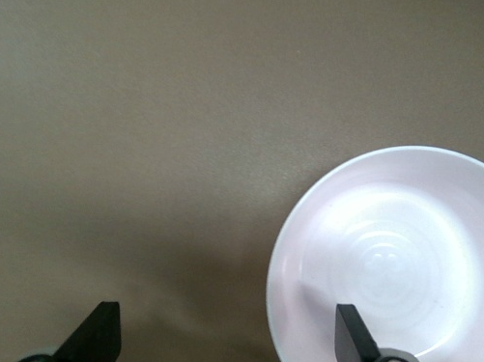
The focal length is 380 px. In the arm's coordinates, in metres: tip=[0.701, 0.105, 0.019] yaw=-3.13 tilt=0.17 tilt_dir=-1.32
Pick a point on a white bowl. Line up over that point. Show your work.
White bowl: pixel (417, 236)
Spot straight below the gripper: (235, 292)
Gap right in the image: about 0.096 m
Gap up in the image: about 0.028 m
Image right, in the arm's axes = (cos(yaw), sin(yaw)) = (cos(-3.13), sin(-3.13)) = (-1.000, -0.012)
Image up, in the arm's axes = (-sin(yaw), cos(yaw)) = (0.012, -1.000)
Move = gap right * image right + gap up * image up = 0.096 * (-1.000, -0.012) + 0.028 * (0.012, -1.000) = (-0.096, -0.029) m
Target = tip + move = (0.701, 0.105) + (-0.096, -0.029) = (0.605, 0.076) m
Length of the move = sqrt((-0.096)^2 + (-0.029)^2) = 0.100 m
Lined up already (within 0.02 m)? 0.100 >= 0.02, so no
